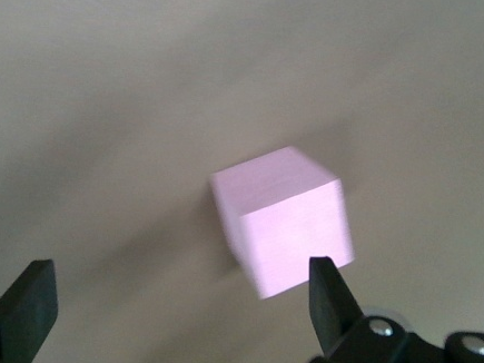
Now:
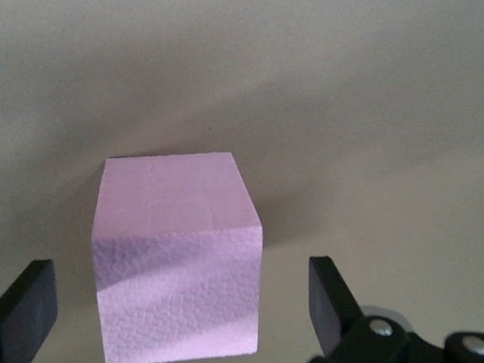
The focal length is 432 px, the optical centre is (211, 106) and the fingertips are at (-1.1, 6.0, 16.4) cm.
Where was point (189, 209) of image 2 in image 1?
[289, 184]
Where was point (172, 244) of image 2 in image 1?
[290, 205]
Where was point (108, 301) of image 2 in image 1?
[259, 254]
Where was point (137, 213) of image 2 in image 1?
[259, 195]
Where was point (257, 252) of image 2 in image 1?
[341, 196]
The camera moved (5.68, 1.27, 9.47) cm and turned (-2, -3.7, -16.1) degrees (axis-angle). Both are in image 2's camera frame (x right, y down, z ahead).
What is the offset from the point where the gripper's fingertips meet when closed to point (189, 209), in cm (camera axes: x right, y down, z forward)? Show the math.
Match in image 1: (289, 184)
Lens distortion: small
Without the rotation = (289, 184) rotated by (2, 3.7, 16.1) degrees = (294, 192)
Parallax in x = 294 - 189 = 105 px
Pixels from centre = 294 - 211 = 83 px
Depth = (focal length * move right - pixels from centre * move ahead) / parallax = (432 * 5.68 - 83 * 9.47) / 105 = (2453.76 - 786.01) / 105 = 1667.75 / 105 = 15.9 cm
Right of the camera = (x - centre x) * depth / focal length = (189 - 211) * 15.9 / 432 = -0.8 cm
Down from the camera = (y - centre y) * depth / focal length = (209 - 106) * 15.9 / 432 = 3.8 cm
From the fingertips = (right, down, depth) - fingertips = (-0.8, 3.8, 15.9) - (-1.1, 6.0, 16.4) = (0.3, -2.2, -0.5) cm
If I closed now, would that point be between the fingertips? no
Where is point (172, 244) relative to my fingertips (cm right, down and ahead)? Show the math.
Match in image 1: (290, 205)
Lens distortion: small
Without the rotation = (290, 205) rotated by (2, 3.7, 16.1) degrees = (289, 212)
Parallax in x = 289 - 172 = 117 px
Pixels from centre = 289 - 211 = 78 px
Depth = (focal length * move right - pixels from centre * move ahead) / parallax = (432 * 5.68 - 78 * 9.47) / 117 = (2453.76 - 738.66) / 117 = 1715.1 / 117 = 14.7 cm
Right of the camera = (x - centre x) * depth / focal length = (172 - 211) * 14.7 / 432 = -1.3 cm
Down from the camera = (y - centre y) * depth / focal length = (244 - 106) * 14.7 / 432 = 4.7 cm
From the fingertips = (right, down, depth) - fingertips = (-1.3, 4.7, 14.7) - (-1.1, 6.0, 16.4) = (-0.2, -1.3, -1.7) cm
If I closed now, would that point be between the fingertips? maybe
